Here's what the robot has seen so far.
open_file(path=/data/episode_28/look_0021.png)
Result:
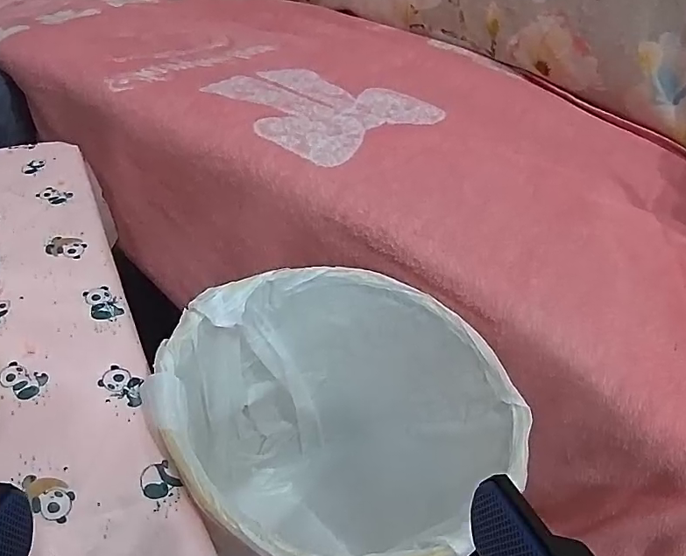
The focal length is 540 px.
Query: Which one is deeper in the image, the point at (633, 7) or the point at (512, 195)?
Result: the point at (633, 7)
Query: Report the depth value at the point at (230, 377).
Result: around 403 millimetres
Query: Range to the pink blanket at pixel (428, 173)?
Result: around 533 millimetres
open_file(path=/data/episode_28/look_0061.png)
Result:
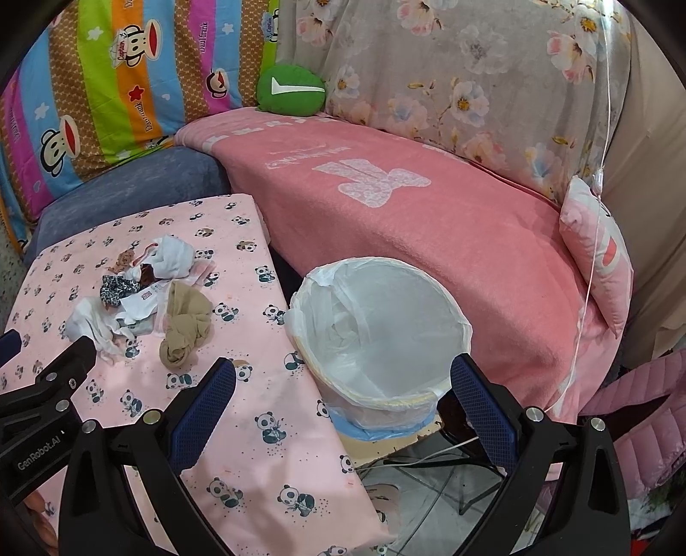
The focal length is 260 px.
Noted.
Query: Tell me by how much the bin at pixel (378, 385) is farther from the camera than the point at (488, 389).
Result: around 394 millimetres
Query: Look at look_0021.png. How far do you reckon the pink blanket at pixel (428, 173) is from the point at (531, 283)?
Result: around 161 millimetres
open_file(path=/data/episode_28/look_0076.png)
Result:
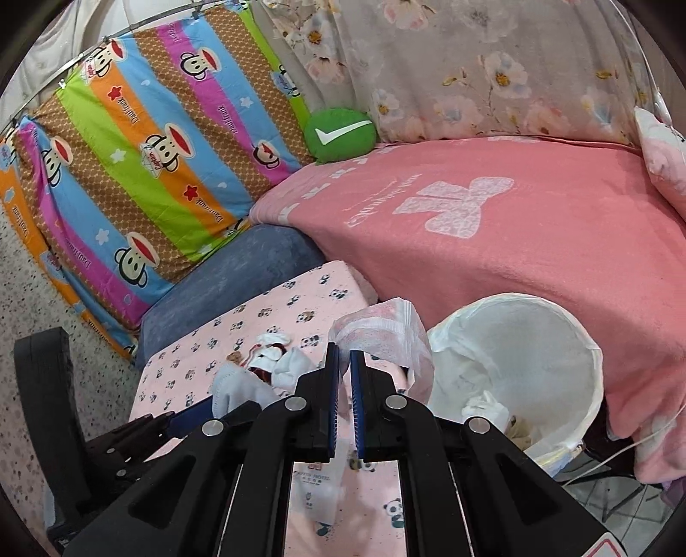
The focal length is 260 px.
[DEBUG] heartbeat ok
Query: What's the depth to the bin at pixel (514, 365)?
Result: around 374 millimetres
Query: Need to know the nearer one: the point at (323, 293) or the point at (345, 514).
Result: the point at (345, 514)
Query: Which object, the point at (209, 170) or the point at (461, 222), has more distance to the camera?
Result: the point at (209, 170)
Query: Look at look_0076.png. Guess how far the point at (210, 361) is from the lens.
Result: around 494 millimetres
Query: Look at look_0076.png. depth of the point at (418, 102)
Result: around 846 millimetres
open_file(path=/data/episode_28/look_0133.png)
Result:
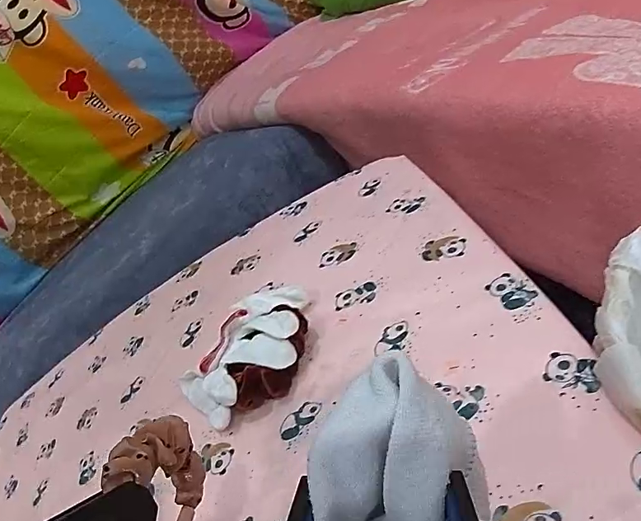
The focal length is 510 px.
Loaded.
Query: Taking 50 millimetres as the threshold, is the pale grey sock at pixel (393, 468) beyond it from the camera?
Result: yep
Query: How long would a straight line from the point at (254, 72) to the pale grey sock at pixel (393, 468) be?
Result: around 1076 millimetres
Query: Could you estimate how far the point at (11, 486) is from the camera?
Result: around 460 millimetres
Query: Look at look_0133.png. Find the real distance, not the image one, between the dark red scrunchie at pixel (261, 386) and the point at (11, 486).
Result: around 374 millimetres
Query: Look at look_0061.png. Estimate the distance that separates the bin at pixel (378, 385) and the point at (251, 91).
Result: around 1343 millimetres
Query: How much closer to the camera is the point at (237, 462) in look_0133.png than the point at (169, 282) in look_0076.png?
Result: 624 millimetres
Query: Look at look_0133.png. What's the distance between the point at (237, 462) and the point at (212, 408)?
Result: around 52 millimetres
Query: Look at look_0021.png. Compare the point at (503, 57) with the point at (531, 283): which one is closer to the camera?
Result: the point at (531, 283)
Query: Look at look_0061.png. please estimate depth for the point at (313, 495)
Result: around 191 millimetres
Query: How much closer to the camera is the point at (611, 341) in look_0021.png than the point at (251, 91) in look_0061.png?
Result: 564 millimetres
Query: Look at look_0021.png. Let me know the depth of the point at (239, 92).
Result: around 597 millimetres
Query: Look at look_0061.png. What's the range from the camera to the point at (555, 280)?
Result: around 420 millimetres
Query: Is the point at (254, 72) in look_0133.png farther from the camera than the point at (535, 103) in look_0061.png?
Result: yep
